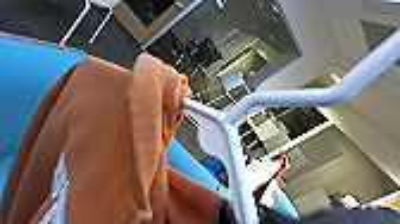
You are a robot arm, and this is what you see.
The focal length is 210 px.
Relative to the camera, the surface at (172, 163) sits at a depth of seventy-five centimetres.
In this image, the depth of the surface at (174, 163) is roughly seventy-five centimetres.
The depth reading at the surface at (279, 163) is one hundred forty-nine centimetres.
